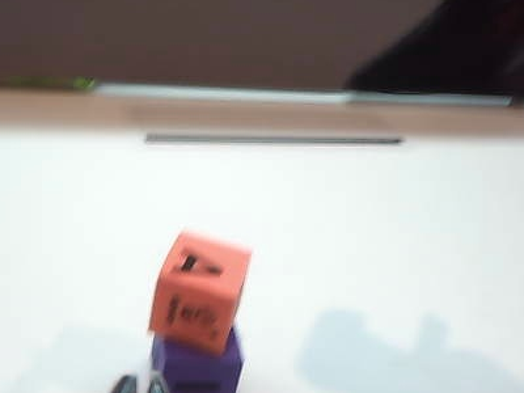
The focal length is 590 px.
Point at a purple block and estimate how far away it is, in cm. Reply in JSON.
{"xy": [202, 379], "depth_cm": 37.7}
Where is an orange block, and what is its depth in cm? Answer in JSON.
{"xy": [205, 270], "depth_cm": 36.8}
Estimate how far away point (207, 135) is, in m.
0.752
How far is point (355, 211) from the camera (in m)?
0.651
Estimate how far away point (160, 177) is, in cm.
64.7
